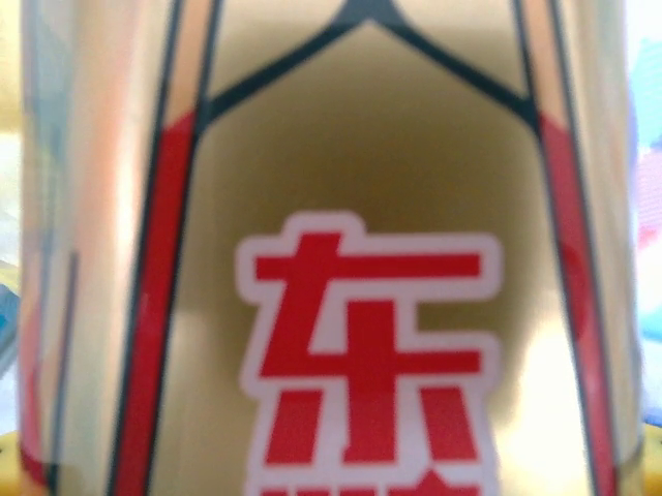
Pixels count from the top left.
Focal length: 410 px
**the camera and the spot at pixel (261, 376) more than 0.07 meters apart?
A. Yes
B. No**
B

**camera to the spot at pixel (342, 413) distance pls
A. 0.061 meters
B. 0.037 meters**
B

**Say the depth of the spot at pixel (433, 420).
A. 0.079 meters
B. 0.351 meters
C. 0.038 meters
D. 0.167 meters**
C

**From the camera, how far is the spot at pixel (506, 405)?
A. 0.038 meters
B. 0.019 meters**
A

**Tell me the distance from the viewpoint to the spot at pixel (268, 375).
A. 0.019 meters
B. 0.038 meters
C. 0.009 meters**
B

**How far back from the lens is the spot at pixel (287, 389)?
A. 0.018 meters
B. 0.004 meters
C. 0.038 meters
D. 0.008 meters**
C

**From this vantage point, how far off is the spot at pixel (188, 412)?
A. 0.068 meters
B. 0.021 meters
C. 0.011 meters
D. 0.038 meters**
D

